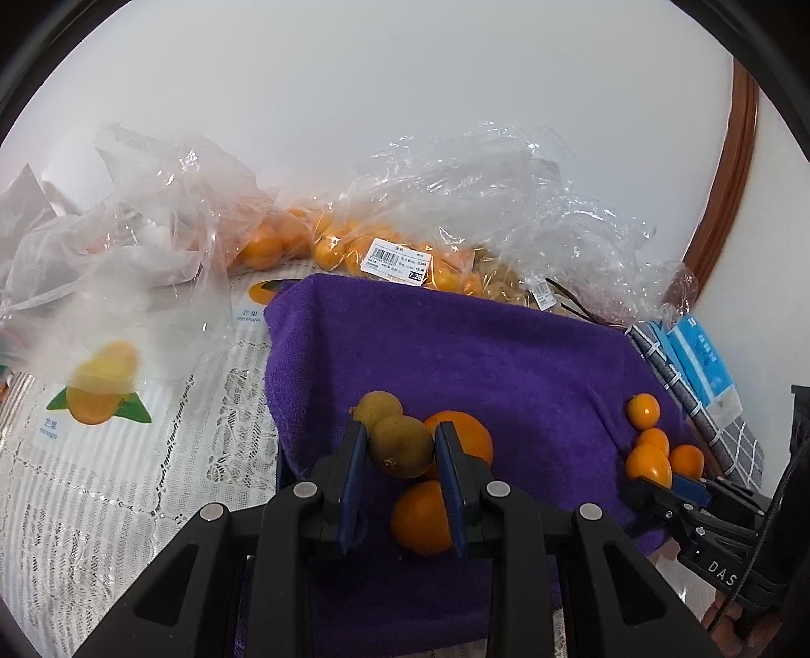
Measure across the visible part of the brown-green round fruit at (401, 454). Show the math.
Physical span ≈ 2.5 cm
Edge pixels: (401, 414), (401, 478)
Apparent span = 478 - 414 = 64 px
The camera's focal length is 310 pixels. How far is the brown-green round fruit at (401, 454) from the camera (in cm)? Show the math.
Depth = focal length · physical span / apparent span = 310 · 2.5 / 64 = 12.1 cm
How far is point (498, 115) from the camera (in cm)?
27.5
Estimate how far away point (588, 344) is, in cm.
26.8
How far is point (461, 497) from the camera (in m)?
0.076
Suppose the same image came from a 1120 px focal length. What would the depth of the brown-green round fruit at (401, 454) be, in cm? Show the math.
Depth = focal length · physical span / apparent span = 1120 · 2.5 / 64 = 43.8 cm
